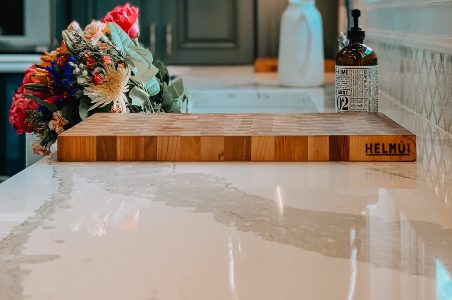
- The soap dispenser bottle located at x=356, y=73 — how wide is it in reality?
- It measures about 0.2 ft.
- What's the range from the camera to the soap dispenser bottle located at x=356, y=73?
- The camera is 5.3 ft from the soap dispenser bottle located at x=356, y=73.
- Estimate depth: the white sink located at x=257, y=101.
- Somewhere near 8.9 ft.
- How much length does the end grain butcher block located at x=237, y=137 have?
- Around 1.7 ft, longest side.
